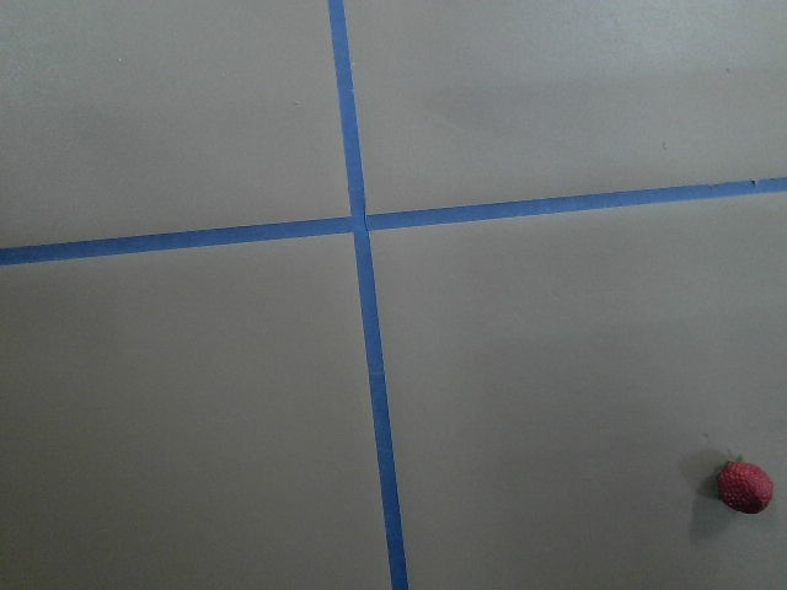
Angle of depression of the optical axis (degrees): 83 deg
